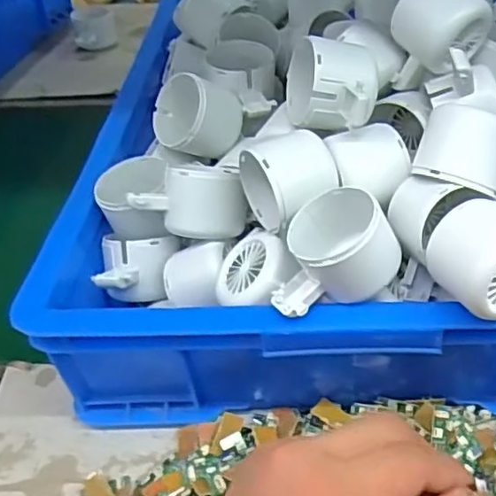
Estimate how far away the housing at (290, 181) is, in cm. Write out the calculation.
Edge pixels: (246, 198), (331, 155)
Physical size ≈ 6.2 cm
Size in pixels = √((331 − 246)² + (198 − 155)²) = 95 px
Focal length ≈ 620 px
Depth = focal length × physical size / size in pixels = 620 × 6.2 / 95 = 40.5 cm
